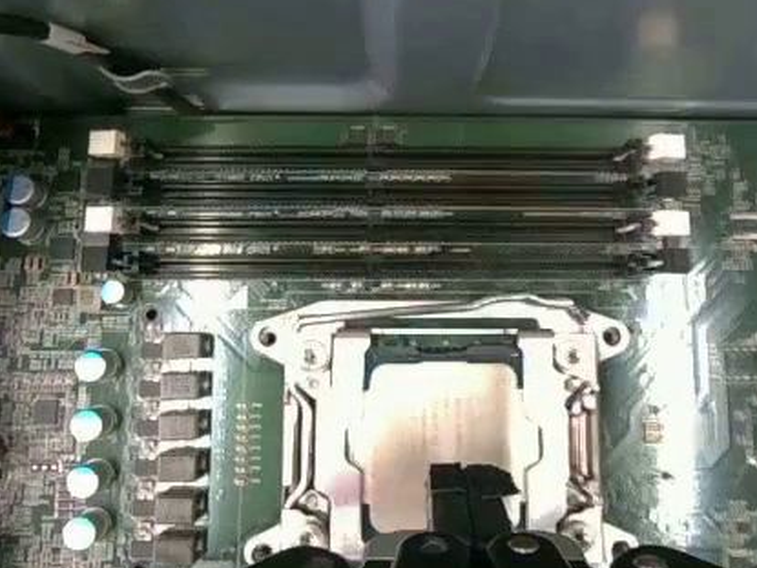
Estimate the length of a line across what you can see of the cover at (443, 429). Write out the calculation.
Physical size ≈ 8.3 cm
Opposite edges: (283, 429), (599, 429)
Size in the image = 599 - 283 = 316 px
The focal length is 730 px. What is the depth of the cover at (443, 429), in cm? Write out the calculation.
Depth = focal length * physical size / size in the image = 730 * 8.3 / 316 = 19.2 cm
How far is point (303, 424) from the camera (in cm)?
18.9
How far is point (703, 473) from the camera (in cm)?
19.5
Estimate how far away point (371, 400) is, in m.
0.188
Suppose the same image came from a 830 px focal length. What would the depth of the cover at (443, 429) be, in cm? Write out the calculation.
Depth = focal length * physical size / size in the image = 830 * 8.3 / 316 = 21.8 cm
